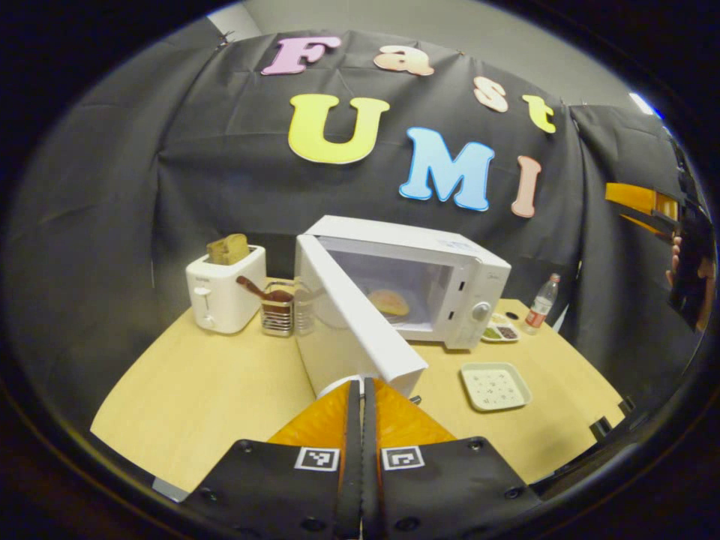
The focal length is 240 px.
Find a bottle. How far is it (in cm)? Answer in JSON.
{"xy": [541, 304], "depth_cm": 61.6}
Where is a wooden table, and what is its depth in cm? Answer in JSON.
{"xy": [218, 382], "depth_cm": 34.4}
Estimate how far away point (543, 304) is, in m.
0.610
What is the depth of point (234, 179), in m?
0.669
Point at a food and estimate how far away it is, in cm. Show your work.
Pixel: (389, 303)
Edges: (376, 289), (404, 317)
Apparent size = √((404 - 376)² + (317 - 289)²) = 40 px
True size ≈ 10.9 cm
Distance = focal length × true size / apparent size = 240 × 10.9 / 40 = 65.4 cm
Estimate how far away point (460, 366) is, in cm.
49.5
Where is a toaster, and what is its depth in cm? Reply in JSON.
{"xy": [226, 292], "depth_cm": 43.4}
